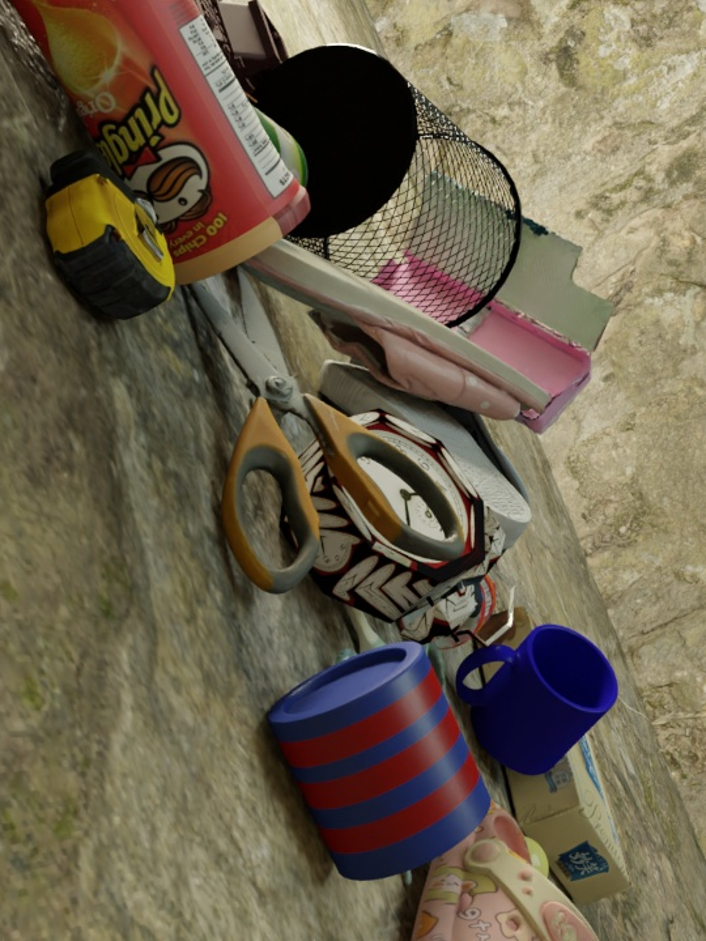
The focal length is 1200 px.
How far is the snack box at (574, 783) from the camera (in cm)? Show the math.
Edges: (499, 642), (610, 898)
Real size parallel to the image plane: about 23.9 cm
Size in the image = sqrt((610 - 499)^2 + (898 - 642)^2) = 279 px
Depth = focal length * real size / size in the image = 1200 * 23.9 / 279 = 102.8 cm
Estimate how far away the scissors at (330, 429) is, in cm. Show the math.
Edges: (242, 271), (297, 584)
Real size parallel to the image plane: about 16.8 cm
Size in the image = sqrt((297 - 242)^2 + (584 - 271)^2) = 318 px
Depth = focal length * real size / size in the image = 1200 * 16.8 / 318 = 63.4 cm
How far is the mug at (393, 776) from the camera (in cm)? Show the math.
Edges: (337, 662), (429, 862)
Real size parallel to the image plane: about 10.0 cm
Size in the image = sqrt((429 - 337)^2 + (862 - 662)^2) = 220 px
Depth = focal length * real size / size in the image = 1200 * 10.0 / 220 = 54.5 cm
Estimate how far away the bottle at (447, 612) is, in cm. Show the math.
Edges: (398, 632), (500, 601)
Real size parallel to the image plane: about 7.7 cm
Size in the image = sqrt((500 - 398)^2 + (632 - 601)^2) = 107 px
Depth = focal length * real size / size in the image = 1200 * 7.7 / 107 = 86.4 cm
